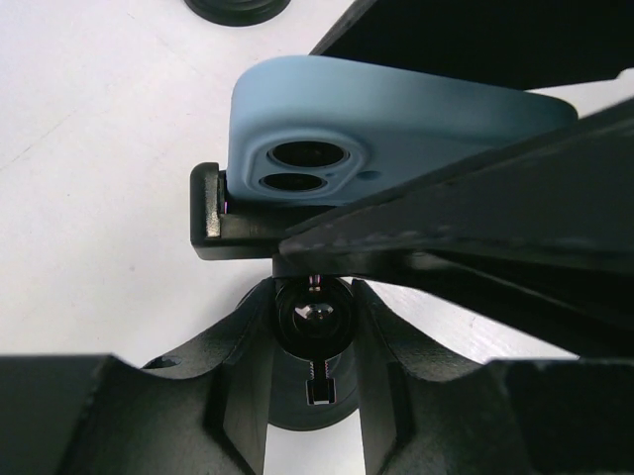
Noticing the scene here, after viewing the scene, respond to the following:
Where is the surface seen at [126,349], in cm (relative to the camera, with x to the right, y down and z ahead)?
(-13.8, 7.6, 27.6)

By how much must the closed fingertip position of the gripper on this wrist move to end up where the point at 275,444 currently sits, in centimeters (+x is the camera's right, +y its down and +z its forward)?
(-2.8, 12.1, 11.5)

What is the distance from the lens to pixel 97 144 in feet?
1.056

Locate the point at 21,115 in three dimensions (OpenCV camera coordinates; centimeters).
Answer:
(-25.3, -10.9, 32.6)

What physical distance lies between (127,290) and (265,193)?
0.233 meters

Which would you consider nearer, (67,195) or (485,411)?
(485,411)

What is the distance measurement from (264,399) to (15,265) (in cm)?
27.6

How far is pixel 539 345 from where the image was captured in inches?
11.64

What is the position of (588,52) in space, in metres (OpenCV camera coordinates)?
(0.058, -0.041, 0.083)

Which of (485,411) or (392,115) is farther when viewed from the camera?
(392,115)

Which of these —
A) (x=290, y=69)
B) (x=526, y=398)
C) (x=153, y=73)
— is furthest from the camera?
(x=153, y=73)

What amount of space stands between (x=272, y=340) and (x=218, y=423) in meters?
0.066

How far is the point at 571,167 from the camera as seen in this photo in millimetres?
40

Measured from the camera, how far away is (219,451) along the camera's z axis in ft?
0.229

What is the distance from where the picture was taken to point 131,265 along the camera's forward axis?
29.4cm

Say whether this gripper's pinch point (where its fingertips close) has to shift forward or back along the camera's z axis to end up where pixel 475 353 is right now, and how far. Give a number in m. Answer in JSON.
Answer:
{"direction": "forward", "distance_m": 0.142}

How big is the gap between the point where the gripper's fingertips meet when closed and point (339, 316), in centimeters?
2.6

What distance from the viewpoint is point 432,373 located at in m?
0.063

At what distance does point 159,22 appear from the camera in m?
0.363

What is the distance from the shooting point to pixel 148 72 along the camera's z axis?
34.6 centimetres

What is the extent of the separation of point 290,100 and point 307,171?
0.021 meters

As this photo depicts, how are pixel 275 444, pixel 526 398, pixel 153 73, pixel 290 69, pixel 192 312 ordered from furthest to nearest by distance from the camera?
1. pixel 153 73
2. pixel 192 312
3. pixel 275 444
4. pixel 290 69
5. pixel 526 398

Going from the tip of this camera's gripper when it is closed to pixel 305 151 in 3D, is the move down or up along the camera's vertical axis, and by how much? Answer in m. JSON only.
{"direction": "up", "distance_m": 0.036}

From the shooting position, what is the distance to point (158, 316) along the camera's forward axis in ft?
0.933

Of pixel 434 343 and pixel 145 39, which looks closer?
pixel 434 343

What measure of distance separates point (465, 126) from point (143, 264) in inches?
10.93
